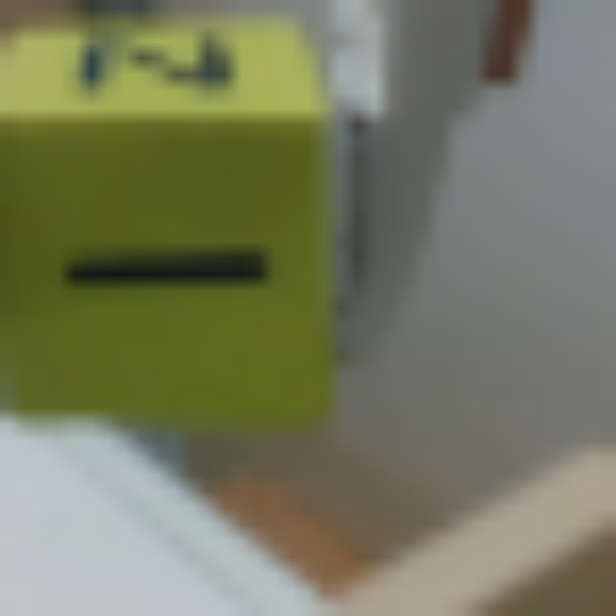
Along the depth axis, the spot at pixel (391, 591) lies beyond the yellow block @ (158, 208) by 84 millimeters.
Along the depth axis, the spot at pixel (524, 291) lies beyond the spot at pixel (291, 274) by 253 millimeters.
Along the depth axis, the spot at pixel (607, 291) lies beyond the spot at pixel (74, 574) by 57 millimeters.
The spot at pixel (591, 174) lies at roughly 416 millimeters from the camera.
